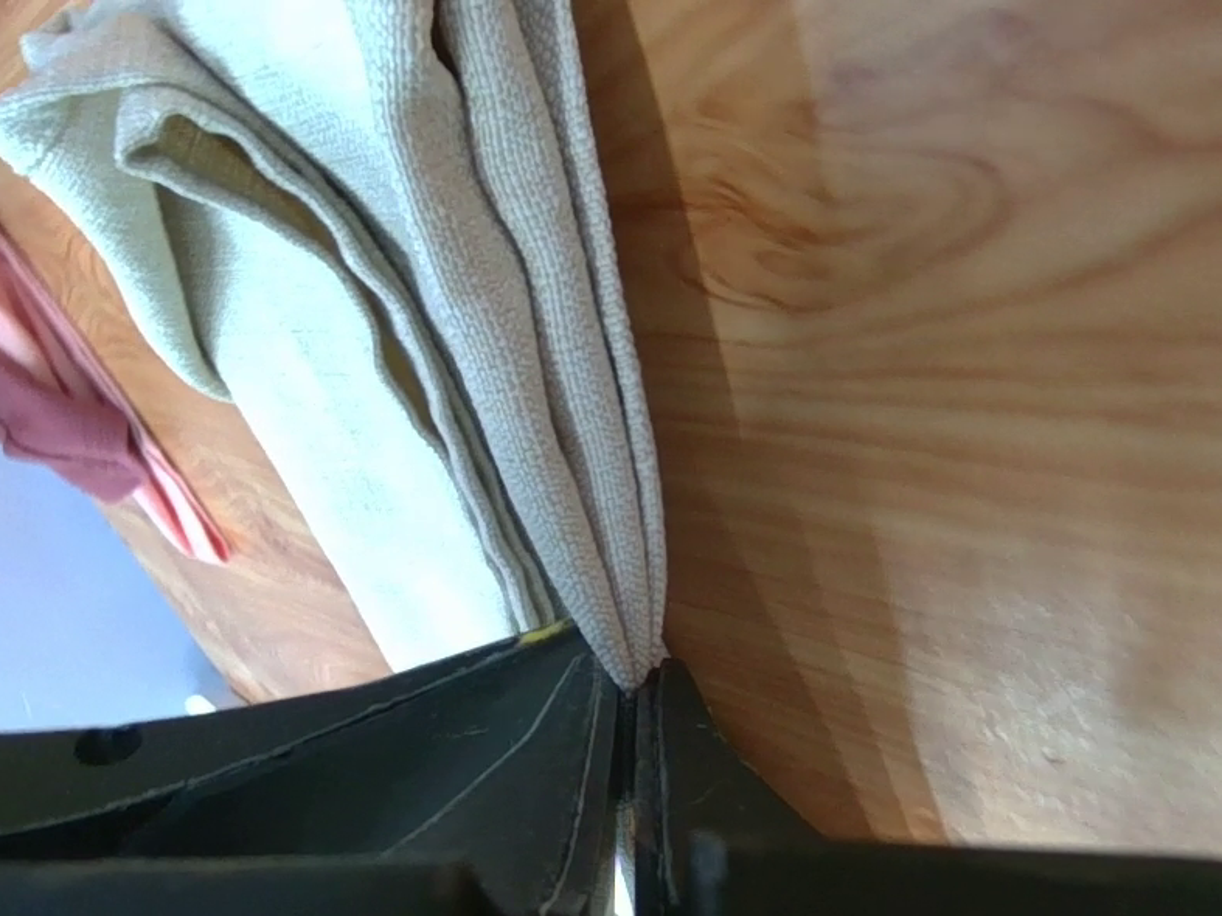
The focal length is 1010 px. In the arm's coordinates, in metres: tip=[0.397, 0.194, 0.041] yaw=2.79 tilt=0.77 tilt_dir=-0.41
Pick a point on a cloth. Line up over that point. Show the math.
Cloth: at (441, 149)
Going straight down, the gripper lands at: (729, 579)
Error right in the picture ~ -0.034 m
Error up in the picture ~ 0.066 m
Picture right, in the arm's axes = (cos(yaw), sin(yaw)) = (cos(2.79), sin(2.79)) = (-0.939, 0.344)
Picture up, in the arm's axes = (-sin(yaw), cos(yaw)) = (-0.344, -0.939)
Move = error right * picture right + error up * picture up = -0.034 * (-0.939, 0.344) + 0.066 * (-0.344, -0.939) = (0.009, -0.074) m
New position = tip + move = (0.397, 0.194) + (0.009, -0.074) = (0.406, 0.120) m
Distance to move = sqrt(0.009**2 + (-0.074)**2) = 0.075 m
Lined up already (within 0.02 m)? 0.075 >= 0.02, so no
